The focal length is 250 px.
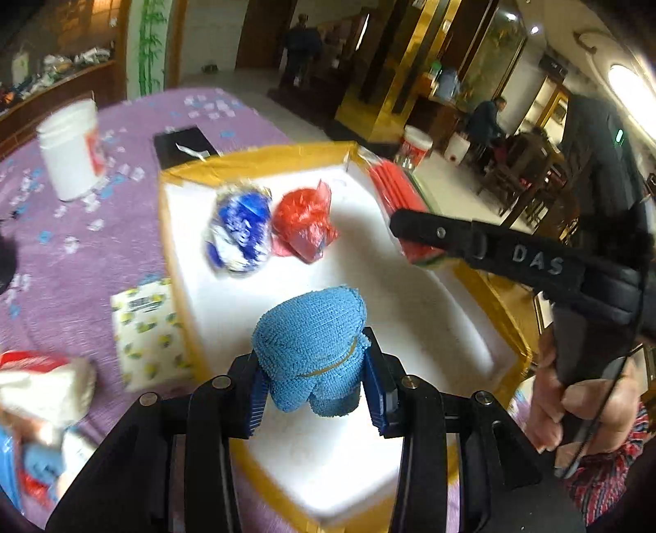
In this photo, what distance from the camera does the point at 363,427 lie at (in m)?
0.146

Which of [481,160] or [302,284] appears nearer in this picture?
[302,284]

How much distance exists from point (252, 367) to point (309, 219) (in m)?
0.139

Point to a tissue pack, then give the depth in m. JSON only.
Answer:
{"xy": [145, 328], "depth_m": 0.130}

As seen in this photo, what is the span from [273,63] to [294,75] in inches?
78.01

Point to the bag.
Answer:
(399, 205)

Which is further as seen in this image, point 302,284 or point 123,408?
point 302,284

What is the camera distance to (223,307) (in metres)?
0.177

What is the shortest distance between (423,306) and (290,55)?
10.684ft

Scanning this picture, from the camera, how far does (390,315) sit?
20.3cm

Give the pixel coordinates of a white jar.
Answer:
[69,151]

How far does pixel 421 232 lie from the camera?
127 millimetres

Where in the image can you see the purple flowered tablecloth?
(74, 262)

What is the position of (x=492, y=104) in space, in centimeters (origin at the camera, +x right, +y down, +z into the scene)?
(221.2, -204.1, 205.8)

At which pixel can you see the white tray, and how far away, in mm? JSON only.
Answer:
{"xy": [410, 303], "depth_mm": 213}

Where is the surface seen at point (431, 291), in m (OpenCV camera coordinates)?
(0.114, 0.022, 0.227)

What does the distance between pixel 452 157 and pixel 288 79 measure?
2297 millimetres

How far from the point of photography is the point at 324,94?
91.74 inches

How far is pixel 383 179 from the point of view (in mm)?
162

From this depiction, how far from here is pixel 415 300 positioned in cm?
21.7

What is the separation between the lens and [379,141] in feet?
6.271

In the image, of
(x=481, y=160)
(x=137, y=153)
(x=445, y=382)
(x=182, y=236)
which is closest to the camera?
(x=445, y=382)

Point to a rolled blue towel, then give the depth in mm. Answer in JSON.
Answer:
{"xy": [311, 348], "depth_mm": 83}
